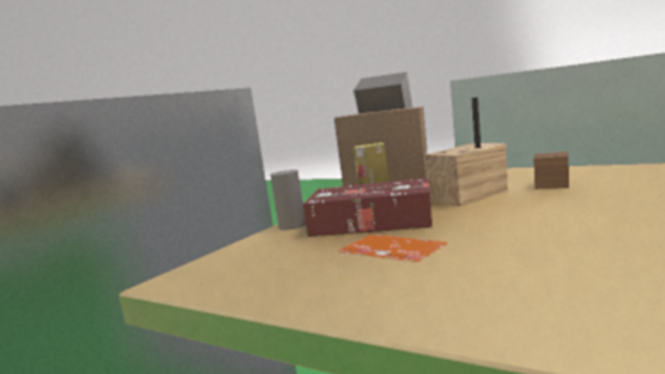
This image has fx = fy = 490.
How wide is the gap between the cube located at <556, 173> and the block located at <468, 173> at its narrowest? 31 millimeters
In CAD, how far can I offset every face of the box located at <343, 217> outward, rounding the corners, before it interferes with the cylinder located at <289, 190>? 14 millimeters
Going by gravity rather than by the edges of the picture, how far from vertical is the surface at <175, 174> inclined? 0°
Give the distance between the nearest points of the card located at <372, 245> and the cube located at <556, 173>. 216 millimeters
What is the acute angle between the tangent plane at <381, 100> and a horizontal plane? 71°
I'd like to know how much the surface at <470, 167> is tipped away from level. 90°
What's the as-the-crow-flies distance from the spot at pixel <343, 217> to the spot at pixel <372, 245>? 59 millimeters
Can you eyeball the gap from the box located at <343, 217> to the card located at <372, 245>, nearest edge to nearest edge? 10 millimeters
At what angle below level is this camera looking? 10°
